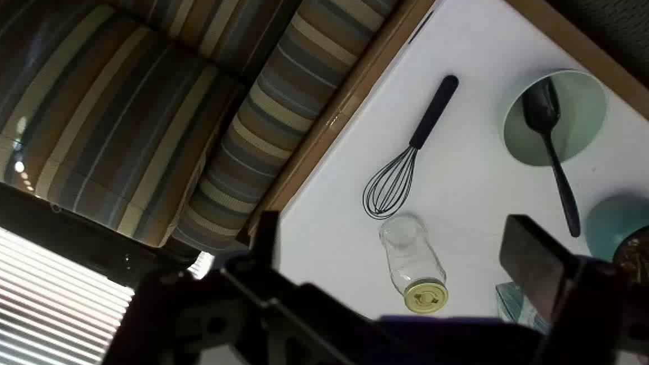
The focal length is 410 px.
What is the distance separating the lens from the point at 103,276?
107.3cm

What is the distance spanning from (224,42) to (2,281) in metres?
0.878

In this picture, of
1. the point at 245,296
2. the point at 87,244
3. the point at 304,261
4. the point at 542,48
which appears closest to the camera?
the point at 245,296

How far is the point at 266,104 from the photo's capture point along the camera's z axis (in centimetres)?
70.7

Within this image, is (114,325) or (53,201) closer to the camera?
(53,201)

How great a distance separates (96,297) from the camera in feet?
3.740

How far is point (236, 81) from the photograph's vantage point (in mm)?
848

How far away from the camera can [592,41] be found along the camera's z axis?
2.171 ft

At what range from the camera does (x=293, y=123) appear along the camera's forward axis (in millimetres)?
721

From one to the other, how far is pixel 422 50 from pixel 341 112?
0.165 metres

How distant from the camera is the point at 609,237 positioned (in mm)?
729

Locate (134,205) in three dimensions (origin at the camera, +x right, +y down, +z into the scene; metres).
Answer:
(-0.312, 0.038, 0.670)

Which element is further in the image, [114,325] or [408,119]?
[114,325]

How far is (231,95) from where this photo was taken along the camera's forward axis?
32.33 inches

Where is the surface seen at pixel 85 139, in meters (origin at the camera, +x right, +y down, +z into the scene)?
(-0.390, -0.071, 0.666)

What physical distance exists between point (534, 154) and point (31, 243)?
113.8 cm

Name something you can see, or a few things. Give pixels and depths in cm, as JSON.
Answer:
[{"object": "white tray", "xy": [327, 252], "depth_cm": 80.5}, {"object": "black spoon", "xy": [557, 170], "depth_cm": 62.8}, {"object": "striped armchair", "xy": [128, 106], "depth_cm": 70.2}, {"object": "half-hidden tissue box", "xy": [511, 302], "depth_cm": 82.9}, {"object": "whisk", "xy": [392, 172], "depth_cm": 71.9}, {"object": "jar", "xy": [410, 255], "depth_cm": 67.7}]

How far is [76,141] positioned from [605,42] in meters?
0.882
